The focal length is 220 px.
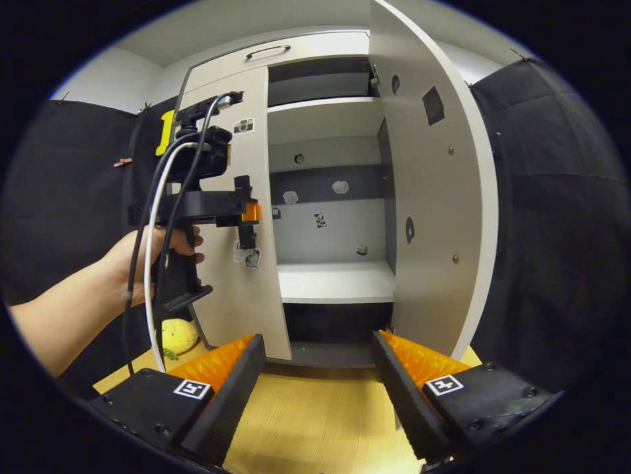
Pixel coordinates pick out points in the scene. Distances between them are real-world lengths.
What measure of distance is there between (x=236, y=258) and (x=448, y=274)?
15.01 inches

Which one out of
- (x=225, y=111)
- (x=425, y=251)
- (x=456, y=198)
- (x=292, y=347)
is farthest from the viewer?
(x=292, y=347)

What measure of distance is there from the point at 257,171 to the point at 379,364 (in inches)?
14.98

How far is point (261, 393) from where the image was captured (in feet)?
1.414

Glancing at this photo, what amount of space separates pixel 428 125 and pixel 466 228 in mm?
131

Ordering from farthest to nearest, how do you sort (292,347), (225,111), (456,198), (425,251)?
(292,347)
(225,111)
(425,251)
(456,198)

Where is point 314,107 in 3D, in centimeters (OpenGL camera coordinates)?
(-0.2, 33.9, -41.5)

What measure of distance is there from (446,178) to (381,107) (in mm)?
380

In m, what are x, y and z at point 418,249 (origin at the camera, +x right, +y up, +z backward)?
(0.139, -0.019, -0.267)

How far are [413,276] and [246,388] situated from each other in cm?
27.1

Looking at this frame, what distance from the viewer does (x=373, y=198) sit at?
0.680 m

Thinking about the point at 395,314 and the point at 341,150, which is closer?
the point at 395,314

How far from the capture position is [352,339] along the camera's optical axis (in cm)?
54.4

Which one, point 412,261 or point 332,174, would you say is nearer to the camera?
point 412,261

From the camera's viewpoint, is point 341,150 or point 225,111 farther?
point 341,150

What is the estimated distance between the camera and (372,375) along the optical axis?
0.490m

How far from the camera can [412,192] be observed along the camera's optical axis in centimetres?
27.9

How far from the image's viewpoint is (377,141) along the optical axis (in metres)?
0.640

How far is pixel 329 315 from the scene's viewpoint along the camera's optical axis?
681 mm

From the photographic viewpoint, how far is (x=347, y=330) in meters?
0.590

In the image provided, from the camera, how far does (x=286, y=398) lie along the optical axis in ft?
1.366

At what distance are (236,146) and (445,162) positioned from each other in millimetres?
374

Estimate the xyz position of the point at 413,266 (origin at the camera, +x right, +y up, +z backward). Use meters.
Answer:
(0.144, -0.049, -0.289)
